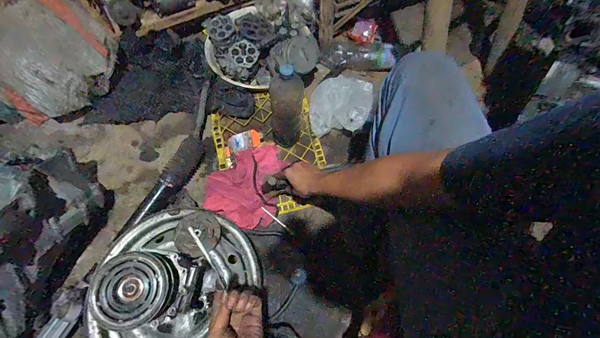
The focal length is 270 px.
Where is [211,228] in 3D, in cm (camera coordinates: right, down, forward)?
(-20.1, 13.6, 62.3)

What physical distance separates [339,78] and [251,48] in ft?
1.002

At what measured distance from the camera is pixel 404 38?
2.949ft

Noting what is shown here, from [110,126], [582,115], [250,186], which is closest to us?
[582,115]

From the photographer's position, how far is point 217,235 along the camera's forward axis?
624mm

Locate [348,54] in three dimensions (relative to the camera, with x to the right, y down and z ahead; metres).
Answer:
(0.164, -0.390, 0.933)

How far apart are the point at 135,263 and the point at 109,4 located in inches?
31.31

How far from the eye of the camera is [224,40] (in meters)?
0.888

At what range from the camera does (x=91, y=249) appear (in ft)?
2.403

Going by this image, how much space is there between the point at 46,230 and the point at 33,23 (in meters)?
0.618

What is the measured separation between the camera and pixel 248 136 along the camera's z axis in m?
0.842

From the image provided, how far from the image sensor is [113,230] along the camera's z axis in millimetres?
765

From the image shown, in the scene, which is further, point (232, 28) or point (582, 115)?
point (232, 28)

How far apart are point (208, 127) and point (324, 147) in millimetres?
367

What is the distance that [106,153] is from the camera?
836 millimetres

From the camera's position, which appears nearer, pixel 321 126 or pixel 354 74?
pixel 321 126

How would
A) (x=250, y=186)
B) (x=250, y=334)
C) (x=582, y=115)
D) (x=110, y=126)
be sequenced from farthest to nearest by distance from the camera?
(x=110, y=126), (x=250, y=186), (x=250, y=334), (x=582, y=115)

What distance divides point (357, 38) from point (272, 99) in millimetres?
404

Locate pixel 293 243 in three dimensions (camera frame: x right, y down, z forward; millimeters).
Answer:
(-17, 200, 739)

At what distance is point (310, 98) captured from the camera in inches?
35.43

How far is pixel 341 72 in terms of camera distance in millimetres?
959

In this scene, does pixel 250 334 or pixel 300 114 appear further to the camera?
pixel 300 114

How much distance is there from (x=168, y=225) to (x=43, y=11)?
0.730 meters
